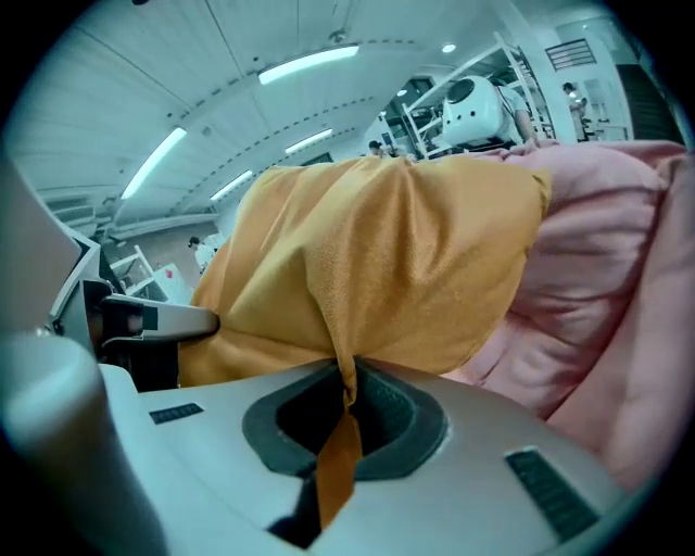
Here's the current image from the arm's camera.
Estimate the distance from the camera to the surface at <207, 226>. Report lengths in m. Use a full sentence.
The depth at the surface at <207, 226> is 3.84 metres.
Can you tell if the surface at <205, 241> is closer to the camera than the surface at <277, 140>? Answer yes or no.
No.
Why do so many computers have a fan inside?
The fan moves air over the hot parts to keep them from overheating.
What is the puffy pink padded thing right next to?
a yellow-orange cloth
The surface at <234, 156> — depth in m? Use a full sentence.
Along the camera's viewing axis, the surface at <234, 156> is 2.60 metres out.
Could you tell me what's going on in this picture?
A wide-angle camera on a gripper looks out over a piece of fabric and some soft padding in a bright indoor room, with a white machine and a few people in the background.
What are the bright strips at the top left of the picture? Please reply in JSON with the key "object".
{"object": "ceiling lights"}
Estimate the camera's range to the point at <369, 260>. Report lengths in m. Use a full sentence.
The point at <369, 260> sits 0.11 metres from the camera.
